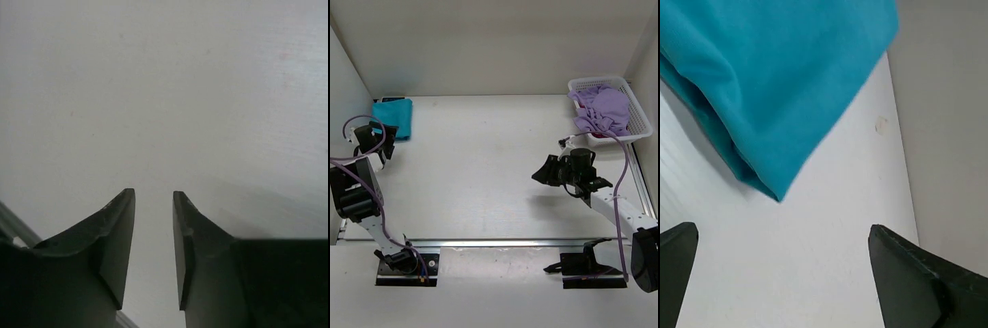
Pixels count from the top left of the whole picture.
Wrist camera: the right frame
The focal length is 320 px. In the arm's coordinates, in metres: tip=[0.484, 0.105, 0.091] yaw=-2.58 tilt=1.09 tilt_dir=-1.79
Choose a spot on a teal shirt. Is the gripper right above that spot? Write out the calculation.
Teal shirt: pixel (767, 72)
Spot straight below the gripper: (681, 206)
Error right in the picture: about 0.043 m
Error up in the picture: about 0.082 m
Picture right, in the arm's axes = (cos(yaw), sin(yaw)) = (cos(-2.58), sin(-2.58)) = (-0.846, -0.533)
Picture up, in the arm's axes = (-sin(yaw), cos(yaw)) = (0.533, -0.846)
Move = error right * picture right + error up * picture up = 0.043 * (-0.846, -0.533) + 0.082 * (0.533, -0.846) = (0.007, -0.092) m
Goal = tip + move = (0.484, 0.105) + (0.007, -0.092) = (0.491, 0.013) m
Length of the move = sqrt(0.007^2 + (-0.092)^2) = 0.092 m
Lined up (within 0.02 m)? 0.092 >= 0.02, so no
